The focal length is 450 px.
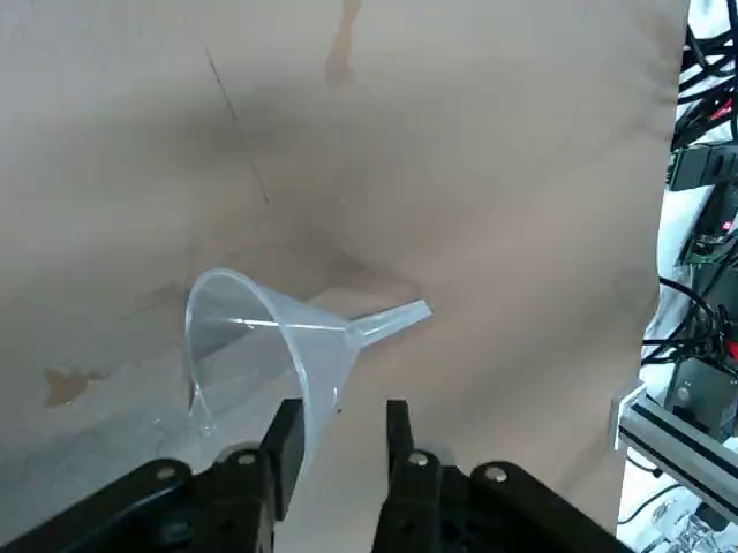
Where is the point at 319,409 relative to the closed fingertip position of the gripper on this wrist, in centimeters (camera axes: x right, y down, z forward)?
(-1.0, -0.5, 0.5)

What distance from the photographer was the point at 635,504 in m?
0.638

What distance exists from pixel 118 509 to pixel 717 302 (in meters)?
0.510

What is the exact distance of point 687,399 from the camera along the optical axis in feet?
1.702

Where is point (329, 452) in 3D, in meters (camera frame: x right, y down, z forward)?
(-0.026, 0.106, 0.280)

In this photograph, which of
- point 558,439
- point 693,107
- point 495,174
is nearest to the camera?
point 495,174

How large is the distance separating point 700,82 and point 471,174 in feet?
0.655

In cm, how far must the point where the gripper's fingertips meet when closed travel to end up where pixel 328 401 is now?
1.8

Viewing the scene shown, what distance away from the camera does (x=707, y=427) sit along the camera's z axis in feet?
1.681

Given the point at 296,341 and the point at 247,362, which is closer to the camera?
the point at 296,341

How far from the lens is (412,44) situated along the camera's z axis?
203 mm

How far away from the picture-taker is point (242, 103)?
0.583 feet

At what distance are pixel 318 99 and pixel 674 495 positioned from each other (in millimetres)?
847

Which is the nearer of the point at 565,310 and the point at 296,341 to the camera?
the point at 296,341

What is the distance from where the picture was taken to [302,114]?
19.1 centimetres

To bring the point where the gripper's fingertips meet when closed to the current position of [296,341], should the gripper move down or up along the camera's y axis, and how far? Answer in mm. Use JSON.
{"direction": "up", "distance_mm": 30}

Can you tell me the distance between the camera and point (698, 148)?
1.118 ft

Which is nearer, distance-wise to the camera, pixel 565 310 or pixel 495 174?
pixel 495 174

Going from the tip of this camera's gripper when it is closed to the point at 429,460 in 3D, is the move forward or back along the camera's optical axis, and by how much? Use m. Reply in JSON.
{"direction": "back", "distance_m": 0.047}

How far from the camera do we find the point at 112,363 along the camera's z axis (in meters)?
0.193

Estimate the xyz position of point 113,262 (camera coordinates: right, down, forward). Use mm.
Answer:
(-103, -8, 177)

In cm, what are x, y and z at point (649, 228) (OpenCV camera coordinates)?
(22.5, -4.4, 35.9)

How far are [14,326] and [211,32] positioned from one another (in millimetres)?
134

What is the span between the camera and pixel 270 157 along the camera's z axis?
0.192 metres

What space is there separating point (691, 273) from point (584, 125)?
0.254 meters

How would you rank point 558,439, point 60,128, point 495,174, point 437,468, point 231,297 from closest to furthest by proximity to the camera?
1. point 437,468
2. point 60,128
3. point 231,297
4. point 495,174
5. point 558,439

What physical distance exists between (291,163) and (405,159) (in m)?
0.060
